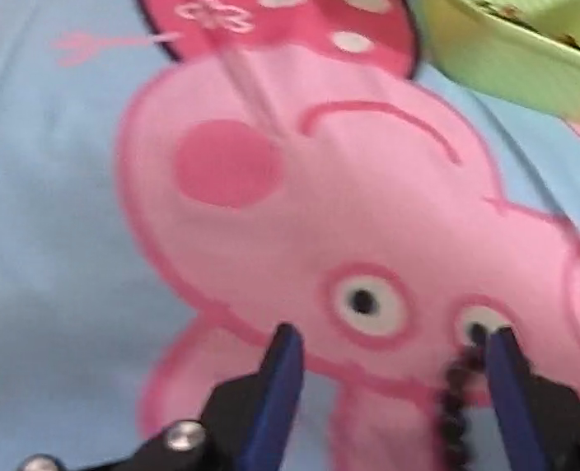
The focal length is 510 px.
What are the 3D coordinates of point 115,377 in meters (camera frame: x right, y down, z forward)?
(-0.052, 0.040, 0.138)

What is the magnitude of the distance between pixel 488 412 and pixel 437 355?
2.7 centimetres

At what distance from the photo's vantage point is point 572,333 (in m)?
0.180

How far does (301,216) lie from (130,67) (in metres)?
0.111

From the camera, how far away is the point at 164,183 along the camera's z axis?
0.603ft

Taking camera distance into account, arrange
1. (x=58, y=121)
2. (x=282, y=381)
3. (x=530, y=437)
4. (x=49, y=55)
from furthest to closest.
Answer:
(x=49, y=55), (x=58, y=121), (x=282, y=381), (x=530, y=437)

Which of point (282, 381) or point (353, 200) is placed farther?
point (353, 200)

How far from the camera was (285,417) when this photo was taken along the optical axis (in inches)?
4.00

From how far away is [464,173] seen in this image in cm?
22.3

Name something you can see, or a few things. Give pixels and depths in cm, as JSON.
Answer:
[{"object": "green basket", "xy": [526, 48], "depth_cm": 23.5}]

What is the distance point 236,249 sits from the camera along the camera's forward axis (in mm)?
173

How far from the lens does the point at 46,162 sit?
0.580 ft

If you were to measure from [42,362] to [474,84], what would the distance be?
0.848ft

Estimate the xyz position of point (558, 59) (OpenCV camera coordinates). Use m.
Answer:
(0.142, -0.097, 0.235)

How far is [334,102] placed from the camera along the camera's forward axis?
233 mm

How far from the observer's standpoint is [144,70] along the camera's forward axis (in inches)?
8.67

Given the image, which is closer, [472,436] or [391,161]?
[472,436]

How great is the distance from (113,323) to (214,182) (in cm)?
6.8
